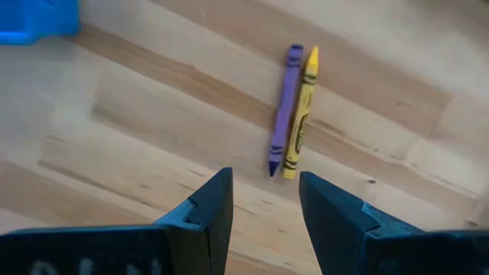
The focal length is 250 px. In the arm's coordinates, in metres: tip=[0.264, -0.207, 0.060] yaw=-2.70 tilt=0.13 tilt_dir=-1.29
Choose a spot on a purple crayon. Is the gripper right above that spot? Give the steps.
Purple crayon: pixel (279, 140)
Spot straight below the gripper: (261, 139)
Offset right in the image ≈ 0.013 m
Offset up in the image ≈ 0.001 m
Image right, in the arm's axes = (cos(yaw), sin(yaw)) = (cos(-2.70), sin(-2.70)) = (-0.904, -0.427)
Image up, in the arm's axes = (-sin(yaw), cos(yaw)) = (0.427, -0.904)
Move = offset right * image right + offset up * image up = 0.013 * (-0.904, -0.427) + 0.001 * (0.427, -0.904) = (-0.011, -0.006) m
Target = tip + move = (0.264, -0.207) + (-0.011, -0.006) = (0.253, -0.213) m
Distance to move = sqrt((-0.011)^2 + (-0.006)^2) = 0.013 m
Lined up (within 0.02 m)? 0.013 < 0.02, so yes
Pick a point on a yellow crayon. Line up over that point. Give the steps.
Yellow crayon: pixel (296, 140)
Spot straight below the gripper: (261, 139)
Offset right in the image ≈ 0.024 m
Offset up in the image ≈ 0.001 m
Image right, in the arm's axes = (cos(yaw), sin(yaw)) = (cos(-2.70), sin(-2.70)) = (-0.904, -0.427)
Image up, in the arm's axes = (-sin(yaw), cos(yaw)) = (0.427, -0.904)
Move = offset right * image right + offset up * image up = 0.024 * (-0.904, -0.427) + 0.001 * (0.427, -0.904) = (-0.021, -0.011) m
Target = tip + move = (0.264, -0.207) + (-0.021, -0.011) = (0.243, -0.218) m
Distance to move = sqrt((-0.021)^2 + (-0.011)^2) = 0.024 m
Already lined up (within 0.02 m)? 0.024 >= 0.02, so no
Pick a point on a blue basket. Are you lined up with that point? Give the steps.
Blue basket: pixel (34, 19)
Spot straight below the gripper: (261, 139)
Offset right in the image ≈ -0.101 m
Offset up in the image ≈ 0.068 m
Image right, in the arm's axes = (cos(yaw), sin(yaw)) = (cos(-2.70), sin(-2.70)) = (-0.904, -0.427)
Image up, in the arm's axes = (-sin(yaw), cos(yaw)) = (0.427, -0.904)
Move = offset right * image right + offset up * image up = -0.101 * (-0.904, -0.427) + 0.068 * (0.427, -0.904) = (0.120, -0.018) m
Target = tip + move = (0.264, -0.207) + (0.120, -0.018) = (0.384, -0.225) m
Distance to move = sqrt(0.120^2 + (-0.018)^2) = 0.121 m
Lined up (within 0.02 m)? 0.121 >= 0.02, so no
